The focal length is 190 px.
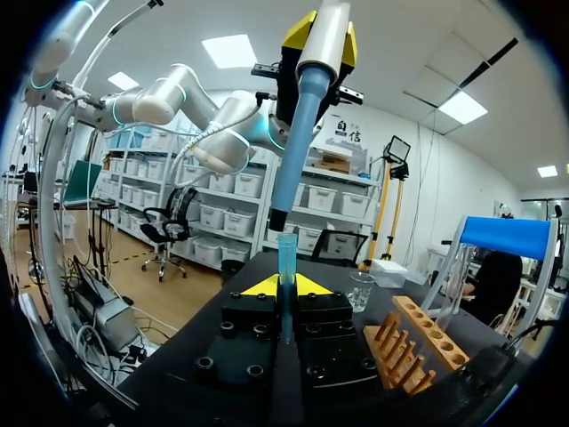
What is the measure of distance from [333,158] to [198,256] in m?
1.956

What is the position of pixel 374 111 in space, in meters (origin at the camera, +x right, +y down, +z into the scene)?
(1.286, -1.436, 2.310)

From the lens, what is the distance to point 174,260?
2003 mm

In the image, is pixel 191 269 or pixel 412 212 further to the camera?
pixel 412 212

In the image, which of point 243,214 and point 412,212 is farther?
point 412,212

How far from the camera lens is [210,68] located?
6.376 feet

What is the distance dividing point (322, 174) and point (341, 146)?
2.413 ft

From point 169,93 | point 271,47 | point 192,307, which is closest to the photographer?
point 169,93

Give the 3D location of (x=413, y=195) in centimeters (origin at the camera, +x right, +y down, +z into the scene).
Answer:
(180.0, -18.7, 225.2)

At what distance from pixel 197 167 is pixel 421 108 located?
3.053m

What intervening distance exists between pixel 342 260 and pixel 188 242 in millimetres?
1725

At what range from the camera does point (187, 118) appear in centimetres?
254.1

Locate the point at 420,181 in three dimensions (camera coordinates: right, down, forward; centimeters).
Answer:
(195.7, -40.2, 224.3)

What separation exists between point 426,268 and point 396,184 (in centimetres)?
134.4

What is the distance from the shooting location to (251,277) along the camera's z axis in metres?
0.472

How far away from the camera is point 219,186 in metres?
1.978

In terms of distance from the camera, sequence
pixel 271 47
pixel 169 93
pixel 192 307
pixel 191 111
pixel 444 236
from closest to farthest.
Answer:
pixel 169 93 → pixel 191 111 → pixel 192 307 → pixel 271 47 → pixel 444 236

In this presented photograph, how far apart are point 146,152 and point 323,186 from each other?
2.677m

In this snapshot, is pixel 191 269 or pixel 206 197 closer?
pixel 191 269

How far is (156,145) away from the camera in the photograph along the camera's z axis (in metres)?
2.037

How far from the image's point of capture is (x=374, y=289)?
507mm

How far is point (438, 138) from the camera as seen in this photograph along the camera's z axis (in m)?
2.209

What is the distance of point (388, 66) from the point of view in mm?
1381
